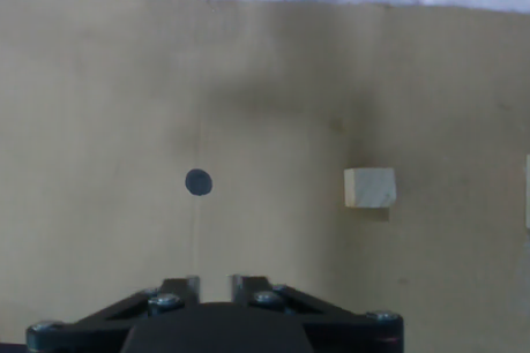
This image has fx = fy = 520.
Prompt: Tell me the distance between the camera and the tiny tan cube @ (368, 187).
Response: Around 395 millimeters

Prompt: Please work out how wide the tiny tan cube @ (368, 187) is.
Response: Around 38 millimeters

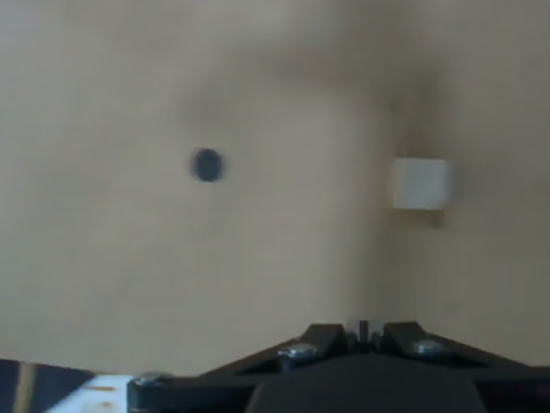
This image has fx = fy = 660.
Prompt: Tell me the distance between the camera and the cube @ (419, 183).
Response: Around 394 millimeters

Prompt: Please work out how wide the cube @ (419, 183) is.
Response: Around 37 millimeters

